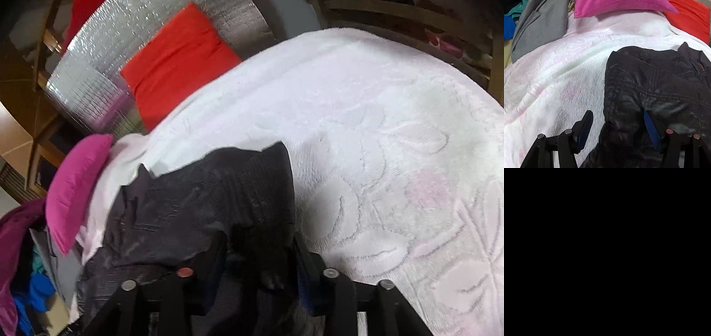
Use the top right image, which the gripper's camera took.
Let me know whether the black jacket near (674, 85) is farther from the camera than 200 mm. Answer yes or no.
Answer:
no
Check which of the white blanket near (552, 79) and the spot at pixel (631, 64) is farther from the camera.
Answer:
The white blanket near (552, 79) is further.
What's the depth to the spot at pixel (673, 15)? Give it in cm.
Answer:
It's roughly 39.2 cm from the lens.
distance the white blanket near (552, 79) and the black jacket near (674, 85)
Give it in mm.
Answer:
220 mm or so.
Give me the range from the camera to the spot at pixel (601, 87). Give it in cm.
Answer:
I'd estimate 17.9 cm.
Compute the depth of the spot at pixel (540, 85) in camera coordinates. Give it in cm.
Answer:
It's roughly 17.2 cm from the lens.
